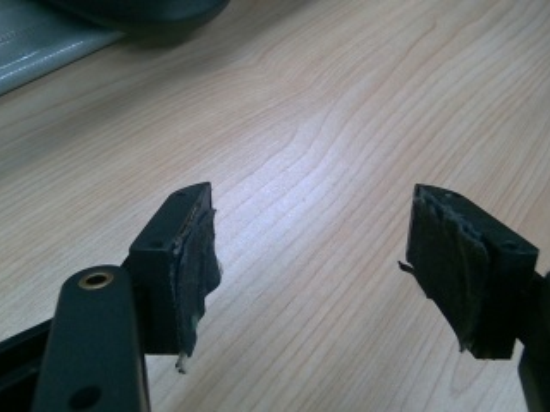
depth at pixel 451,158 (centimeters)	20.9
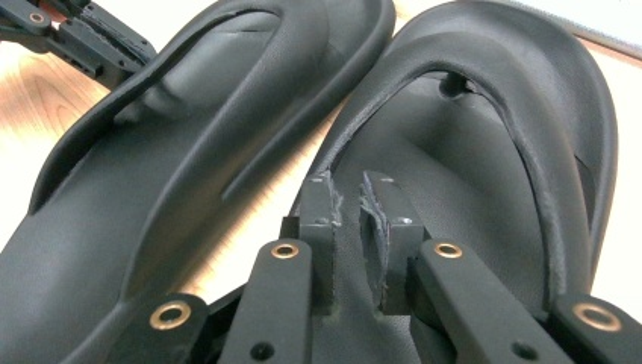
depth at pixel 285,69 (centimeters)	15.3
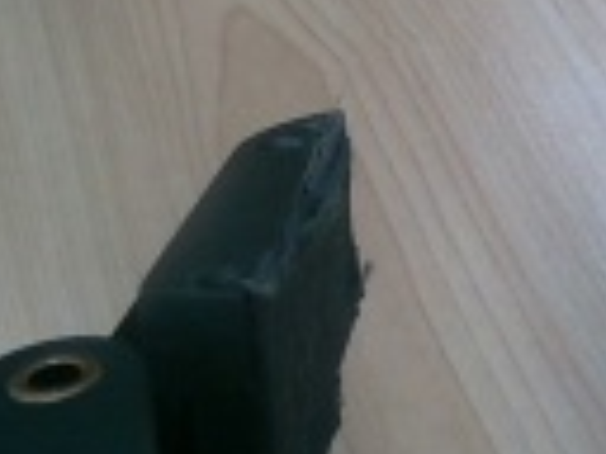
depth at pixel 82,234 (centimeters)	19.4
